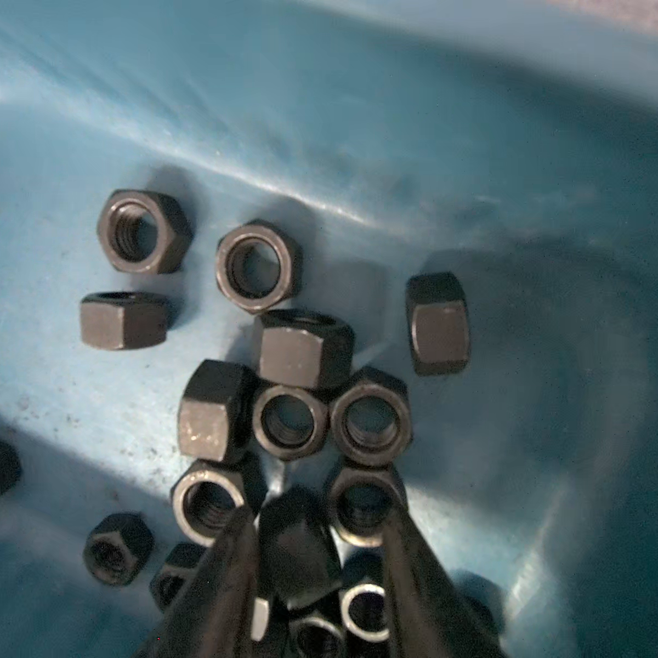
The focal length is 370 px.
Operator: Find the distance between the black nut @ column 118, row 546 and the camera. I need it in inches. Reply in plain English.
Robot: Looking through the camera, the black nut @ column 118, row 546 is about 4.5 in away.
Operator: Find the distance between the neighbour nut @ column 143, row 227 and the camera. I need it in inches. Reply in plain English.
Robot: Looking through the camera, the neighbour nut @ column 143, row 227 is about 4.1 in away.
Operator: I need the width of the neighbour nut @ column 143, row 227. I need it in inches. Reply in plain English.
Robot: A grasp on the neighbour nut @ column 143, row 227 requires a jaw opening of about 0.9 in.
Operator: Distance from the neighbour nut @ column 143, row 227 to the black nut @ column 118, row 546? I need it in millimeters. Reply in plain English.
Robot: The distance of the black nut @ column 118, row 546 from the neighbour nut @ column 143, row 227 is about 92 mm.
